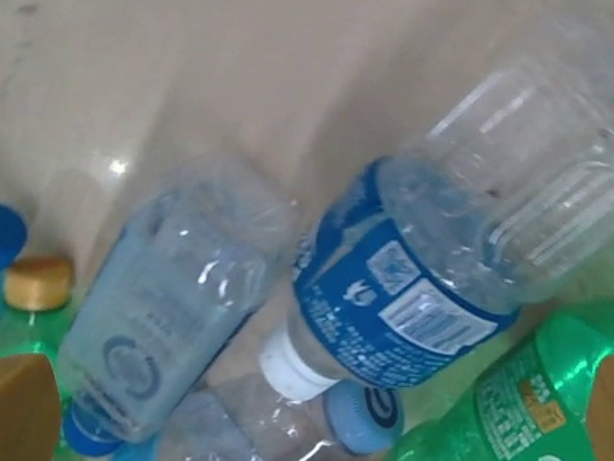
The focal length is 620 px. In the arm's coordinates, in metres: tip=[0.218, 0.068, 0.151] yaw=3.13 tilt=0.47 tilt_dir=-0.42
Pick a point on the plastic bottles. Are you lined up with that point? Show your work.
Plastic bottles: pixel (433, 276)
Going straight down, the gripper lands at: (455, 212)
Gap right in the picture: about -0.004 m
Gap up in the picture: about -0.019 m
Picture right, in the arm's axes = (cos(yaw), sin(yaw)) = (cos(3.13), sin(3.13)) = (-1.000, 0.012)
Picture up, in the arm's axes = (-sin(yaw), cos(yaw)) = (-0.012, -1.000)
Move = gap right * picture right + gap up * picture up = -0.004 * (-1.000, 0.012) + (-0.019) * (-0.012, -1.000) = (0.004, 0.019) m
Goal = tip + move = (0.218, 0.068) + (0.004, 0.019) = (0.222, 0.087) m
Length of the move = sqrt(0.004^2 + 0.019^2) = 0.019 m
Lined up (within 0.02 m)? 0.019 < 0.02, so yes
